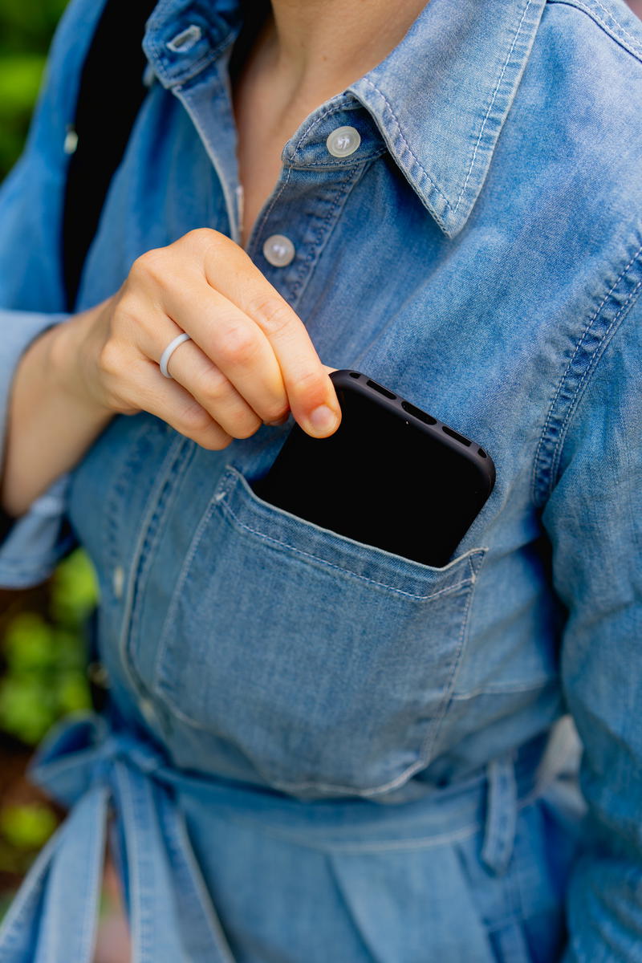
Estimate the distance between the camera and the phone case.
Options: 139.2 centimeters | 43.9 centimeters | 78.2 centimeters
43.9 centimeters

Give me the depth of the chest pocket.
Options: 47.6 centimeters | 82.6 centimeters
47.6 centimeters

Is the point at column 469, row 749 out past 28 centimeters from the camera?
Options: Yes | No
Yes

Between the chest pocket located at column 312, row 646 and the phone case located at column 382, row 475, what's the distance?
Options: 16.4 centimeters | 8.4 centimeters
8.4 centimeters

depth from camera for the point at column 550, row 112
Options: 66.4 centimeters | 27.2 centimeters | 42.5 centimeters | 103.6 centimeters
42.5 centimeters

